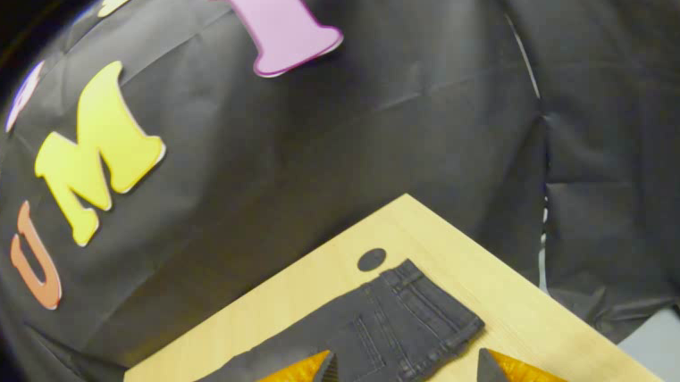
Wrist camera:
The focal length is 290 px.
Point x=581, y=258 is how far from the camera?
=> The depth is 60.5 cm.
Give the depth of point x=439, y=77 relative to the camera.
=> Around 50.9 cm.
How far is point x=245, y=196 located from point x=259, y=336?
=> 28.1 cm or so.
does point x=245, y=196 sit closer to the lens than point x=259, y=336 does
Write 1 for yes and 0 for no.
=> 0
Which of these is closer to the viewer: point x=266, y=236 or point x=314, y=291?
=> Going with point x=314, y=291.
